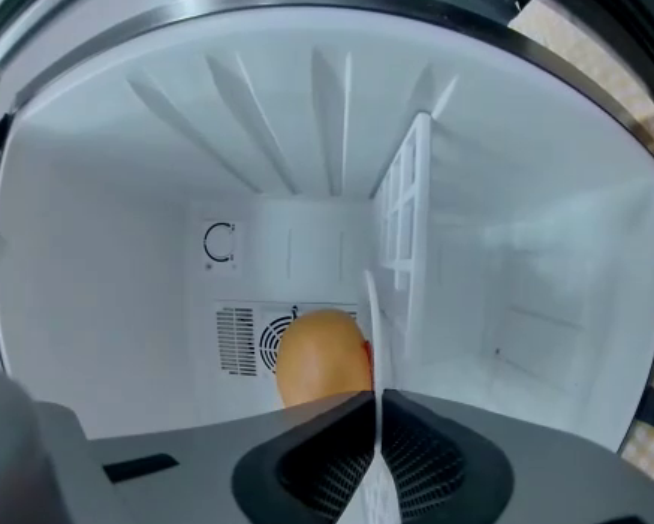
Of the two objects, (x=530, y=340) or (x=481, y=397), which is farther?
(x=481, y=397)

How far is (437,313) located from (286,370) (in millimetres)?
199

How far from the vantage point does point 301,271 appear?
0.264m

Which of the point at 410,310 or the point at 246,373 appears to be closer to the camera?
the point at 410,310

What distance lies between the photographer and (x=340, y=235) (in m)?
0.261

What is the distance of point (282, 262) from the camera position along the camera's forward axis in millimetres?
266

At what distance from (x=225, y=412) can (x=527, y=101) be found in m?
0.412

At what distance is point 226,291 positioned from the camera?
0.889ft

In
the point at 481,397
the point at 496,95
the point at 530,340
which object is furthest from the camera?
the point at 481,397

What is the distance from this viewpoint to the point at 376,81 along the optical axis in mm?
78

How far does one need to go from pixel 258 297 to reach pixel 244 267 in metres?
0.038

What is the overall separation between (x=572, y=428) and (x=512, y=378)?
95 millimetres

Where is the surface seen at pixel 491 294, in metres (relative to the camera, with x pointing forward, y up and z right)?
(0.236, -0.040, 0.207)

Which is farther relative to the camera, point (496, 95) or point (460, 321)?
point (460, 321)

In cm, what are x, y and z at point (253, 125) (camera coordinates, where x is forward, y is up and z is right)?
(11.7, 7.4, -4.2)

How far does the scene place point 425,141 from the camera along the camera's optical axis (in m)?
0.091

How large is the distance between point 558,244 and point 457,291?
0.132 meters

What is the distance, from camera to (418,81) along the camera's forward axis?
72 millimetres

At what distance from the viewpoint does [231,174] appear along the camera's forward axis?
19.2 centimetres

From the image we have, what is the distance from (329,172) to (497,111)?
12.8 centimetres

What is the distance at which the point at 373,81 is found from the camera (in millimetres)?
78

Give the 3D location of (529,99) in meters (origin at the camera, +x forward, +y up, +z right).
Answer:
(0.059, 0.071, 0.077)

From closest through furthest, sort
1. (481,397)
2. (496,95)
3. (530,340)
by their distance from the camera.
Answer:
(496,95) < (530,340) < (481,397)
